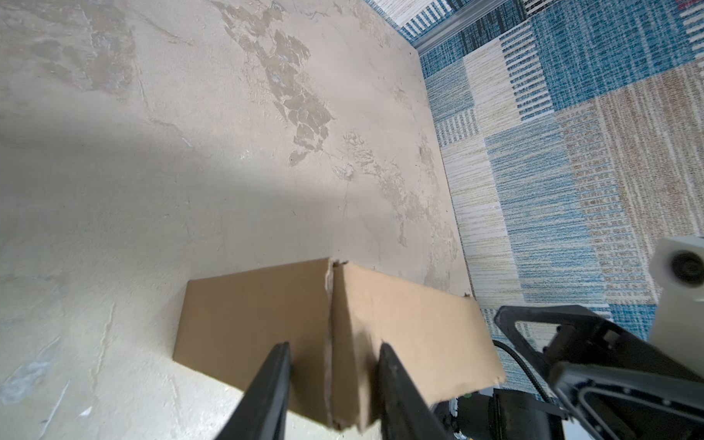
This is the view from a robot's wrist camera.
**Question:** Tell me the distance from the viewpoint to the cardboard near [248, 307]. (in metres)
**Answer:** 0.126 m

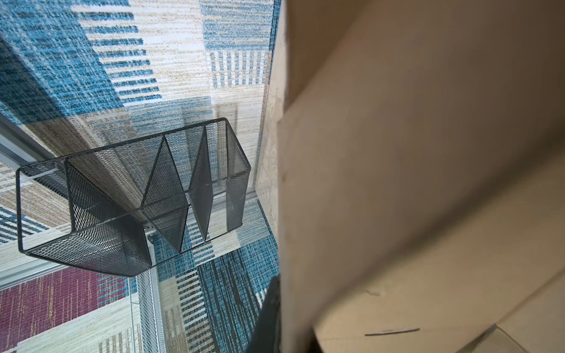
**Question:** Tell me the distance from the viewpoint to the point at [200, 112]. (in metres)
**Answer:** 0.425 m

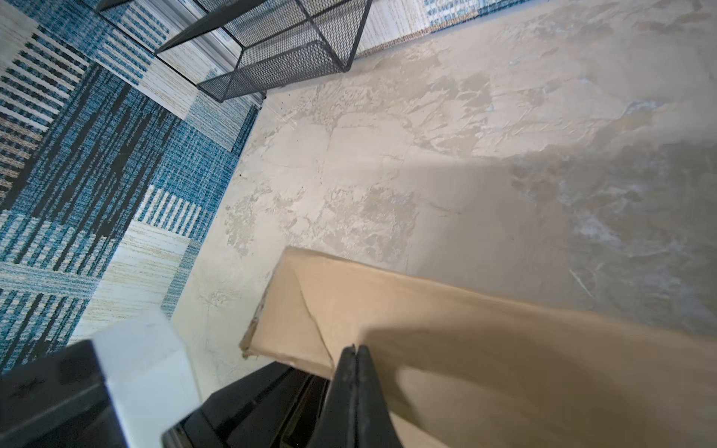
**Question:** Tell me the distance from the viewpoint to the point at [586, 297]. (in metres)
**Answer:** 0.176 m

